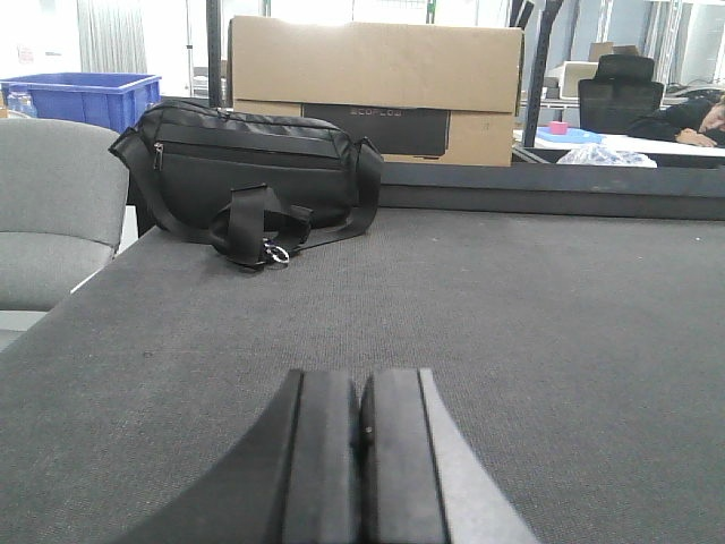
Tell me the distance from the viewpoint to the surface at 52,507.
Estimated at 0.301 metres.
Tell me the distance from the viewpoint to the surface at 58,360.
Estimated at 0.448 metres.
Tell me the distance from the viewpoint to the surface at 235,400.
Estimated at 0.399 metres.
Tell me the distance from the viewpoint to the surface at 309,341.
Estimated at 0.485 metres.
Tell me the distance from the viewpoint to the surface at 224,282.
Estimated at 0.608 metres.
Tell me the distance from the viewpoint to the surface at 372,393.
Estimated at 0.096 metres.
